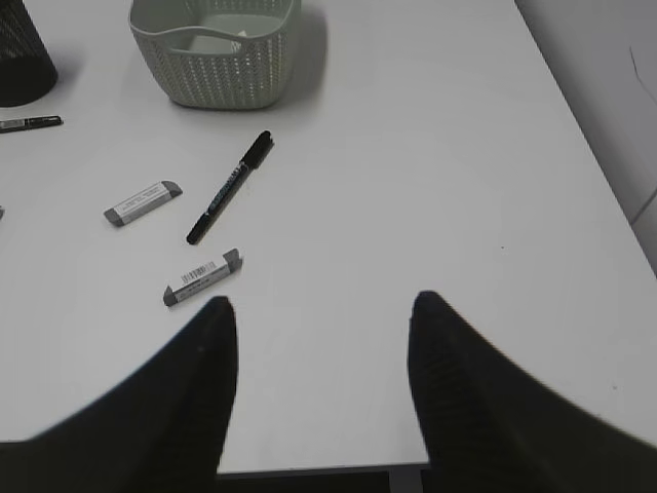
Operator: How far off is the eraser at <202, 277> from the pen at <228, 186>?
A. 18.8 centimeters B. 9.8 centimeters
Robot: B. 9.8 centimeters
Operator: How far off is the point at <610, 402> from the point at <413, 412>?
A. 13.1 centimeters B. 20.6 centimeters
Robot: A. 13.1 centimeters
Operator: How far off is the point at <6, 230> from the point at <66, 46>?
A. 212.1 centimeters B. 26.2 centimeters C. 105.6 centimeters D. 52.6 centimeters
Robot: B. 26.2 centimeters
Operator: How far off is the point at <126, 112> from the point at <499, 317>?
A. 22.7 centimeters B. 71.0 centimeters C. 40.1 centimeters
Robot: C. 40.1 centimeters
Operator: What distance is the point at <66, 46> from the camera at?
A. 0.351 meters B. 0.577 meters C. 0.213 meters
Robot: B. 0.577 meters
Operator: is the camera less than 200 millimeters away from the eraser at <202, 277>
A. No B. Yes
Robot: A. No
